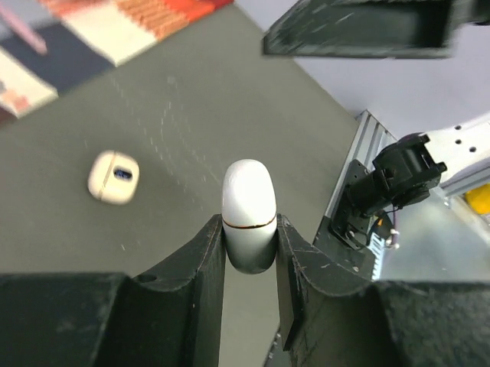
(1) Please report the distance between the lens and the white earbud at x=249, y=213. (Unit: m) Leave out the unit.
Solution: 0.117
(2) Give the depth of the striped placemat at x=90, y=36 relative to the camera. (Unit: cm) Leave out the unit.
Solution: 39.3
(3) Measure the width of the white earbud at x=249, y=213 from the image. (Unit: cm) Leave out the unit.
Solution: 2.2
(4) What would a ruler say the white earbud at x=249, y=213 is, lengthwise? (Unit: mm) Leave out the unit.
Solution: 49
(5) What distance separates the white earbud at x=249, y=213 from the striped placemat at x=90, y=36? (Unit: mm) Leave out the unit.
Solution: 404
